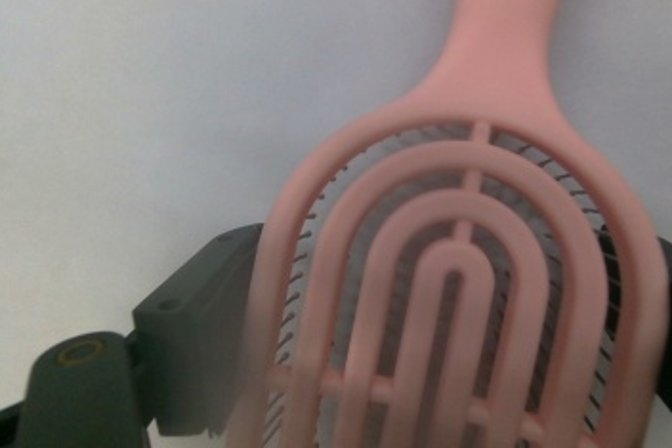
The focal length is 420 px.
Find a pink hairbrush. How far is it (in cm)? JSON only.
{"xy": [428, 342], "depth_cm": 7.0}
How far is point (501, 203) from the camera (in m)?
0.08
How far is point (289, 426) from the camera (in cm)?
7.2
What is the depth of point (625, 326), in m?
0.07
